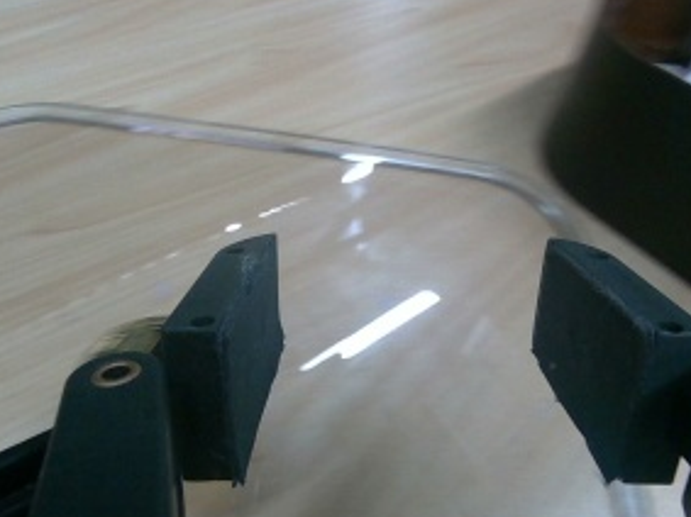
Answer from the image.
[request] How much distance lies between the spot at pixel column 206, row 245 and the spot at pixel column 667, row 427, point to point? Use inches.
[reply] 5.9 in
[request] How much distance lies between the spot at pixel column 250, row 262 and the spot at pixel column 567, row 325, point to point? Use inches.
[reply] 2.2 in
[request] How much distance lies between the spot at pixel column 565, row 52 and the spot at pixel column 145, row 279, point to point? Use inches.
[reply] 10.0 in
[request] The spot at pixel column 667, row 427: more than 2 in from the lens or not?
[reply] yes
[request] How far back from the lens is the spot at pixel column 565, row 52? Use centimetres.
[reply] 29.2 cm
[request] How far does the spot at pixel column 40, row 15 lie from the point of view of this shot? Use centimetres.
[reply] 27.5 cm
